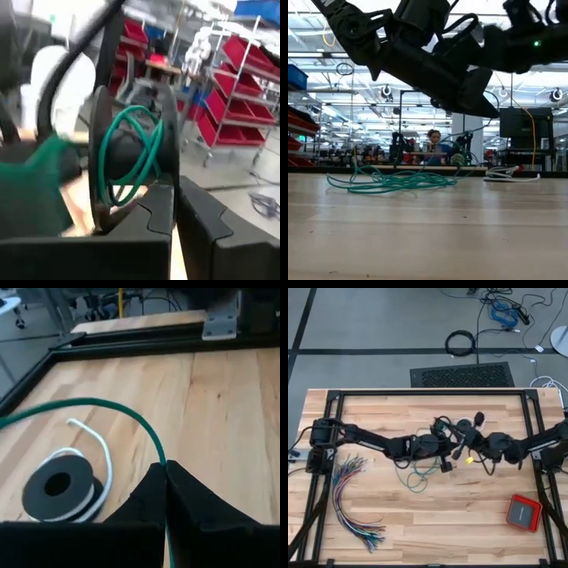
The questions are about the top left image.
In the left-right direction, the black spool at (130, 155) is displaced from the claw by 20 mm to the left.
